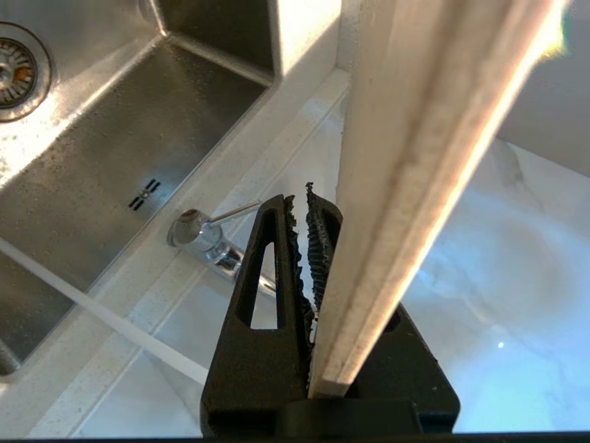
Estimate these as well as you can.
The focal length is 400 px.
Along the viewing direction, how far away is the sink at (126,122)?
[A] 115.4 cm
[B] 54.2 cm
=> [B] 54.2 cm
Guess how far the point at (550,256) is from the lens.
[A] 94.8 cm
[B] 157.9 cm
[C] 34.1 cm
[D] 56.9 cm
=> [D] 56.9 cm
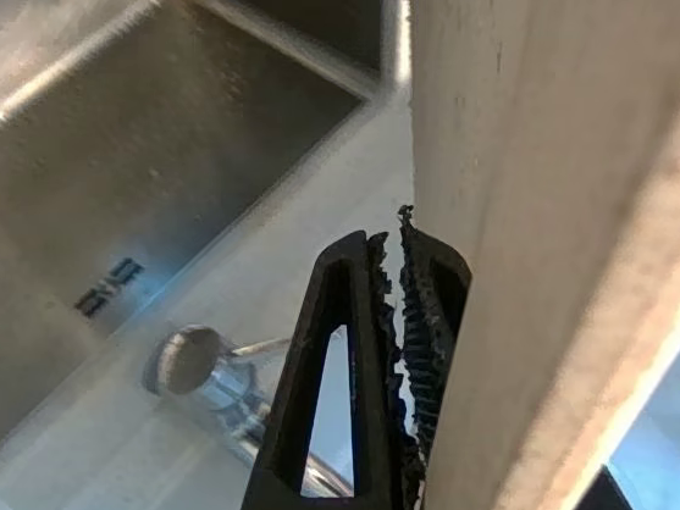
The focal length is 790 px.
Along the viewing direction, how far away is the sink at (28,149)?
[A] 33.8 cm
[B] 95.4 cm
[C] 56.8 cm
[D] 20.1 cm
=> [C] 56.8 cm
Guess how far the point at (203,503) is from the lens.
[A] 53.7 cm
[B] 76.6 cm
=> [A] 53.7 cm
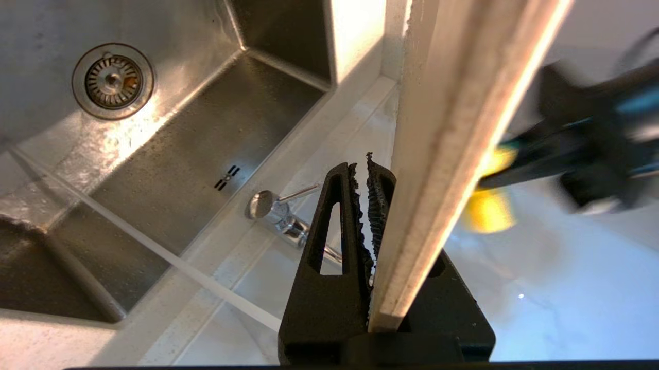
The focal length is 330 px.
Along the viewing direction, how far away is the steel sink at (170,128)?
[A] 58.0 cm
[B] 26.6 cm
=> [A] 58.0 cm
Guess how far the point at (309,34) is from the lens.
[A] 54.0 cm
[B] 26.0 cm
=> [A] 54.0 cm
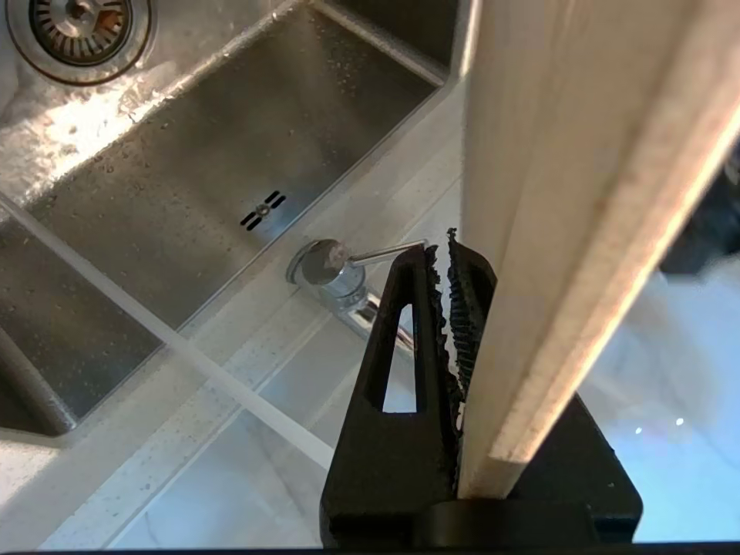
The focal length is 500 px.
Along the viewing direction, how far away is the point at (366,81)?
[A] 75.9 cm
[B] 54.1 cm
=> [B] 54.1 cm
Guess how far the steel sink at (172,177) is from the lens.
[A] 49.3 cm
[B] 77.4 cm
=> [A] 49.3 cm
